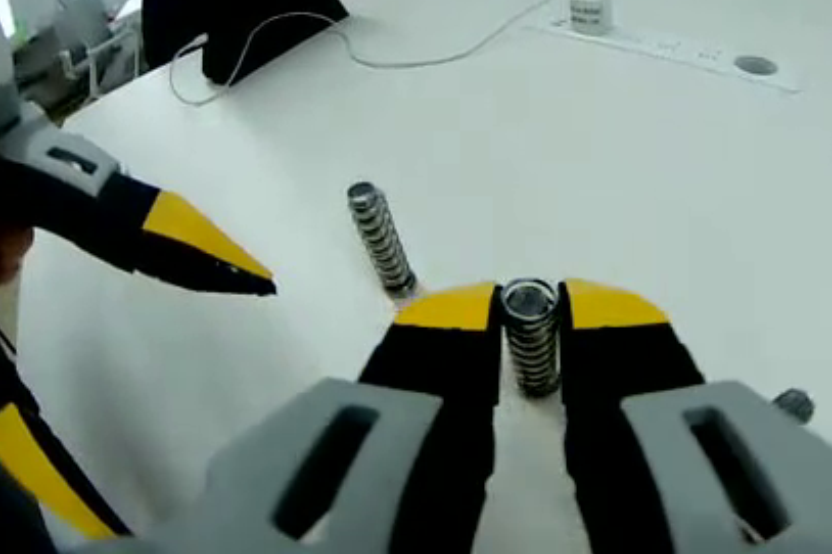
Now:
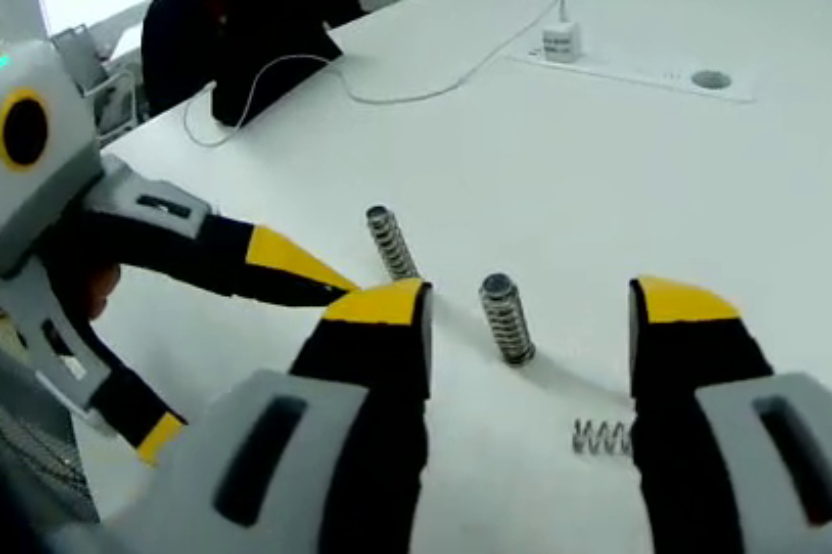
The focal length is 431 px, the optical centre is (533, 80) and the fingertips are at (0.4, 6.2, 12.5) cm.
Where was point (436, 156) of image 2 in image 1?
[444, 126]
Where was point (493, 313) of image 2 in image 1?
[517, 337]
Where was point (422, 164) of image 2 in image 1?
[426, 135]
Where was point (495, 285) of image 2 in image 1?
[525, 304]
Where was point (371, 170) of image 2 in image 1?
[367, 139]
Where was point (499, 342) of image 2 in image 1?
[519, 371]
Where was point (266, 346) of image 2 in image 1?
[208, 339]
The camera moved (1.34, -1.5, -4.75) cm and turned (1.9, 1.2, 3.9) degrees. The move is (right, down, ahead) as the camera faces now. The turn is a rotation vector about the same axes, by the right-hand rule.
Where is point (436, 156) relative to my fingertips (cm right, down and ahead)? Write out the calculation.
In image 1: (444, 126)
Lens distortion: small
Without the rotation = (444, 126) rotated by (-1.9, -1.2, -3.9) degrees = (438, 147)
Disparity in y = 147 - 156 = -9 px, too small to triangulate
Depth ≈ 34.2 cm
Right of the camera ≈ -7.9 cm
Down from the camera ≈ 6.2 cm
Offset = (right, down, depth) - fingertips = (-7.9, 6.2, 34.2) - (0.4, 6.2, 12.5) = (-8.3, 0.0, 21.7) cm
Between the fingers? no
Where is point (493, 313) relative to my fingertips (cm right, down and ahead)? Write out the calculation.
In image 1: (517, 337)
Lens distortion: significant, but it mostly cancels in the depth
Without the rotation = (517, 337) rotated by (-1.9, -1.2, -3.9) degrees = (526, 358)
Disparity in y = 358 - 313 = 45 px
Pixels from centre = 358 - 80 = 278 px
Depth = (focal length × move down - pixels from centre × move ahead) / disparity = (431 × (-1.5) - 278 × (-4.75)) / 45 = (-646.5 - (-1320.5)) / 45 = 674 / 45 = 15.0 cm
Right of the camera ≈ -1.5 cm
Down from the camera ≈ 9.1 cm
Offset = (right, down, depth) - fingertips = (-1.5, 9.1, 15.0) - (0.4, 6.2, 12.5) = (-1.9, 2.9, 2.5) cm
Between the fingers? no
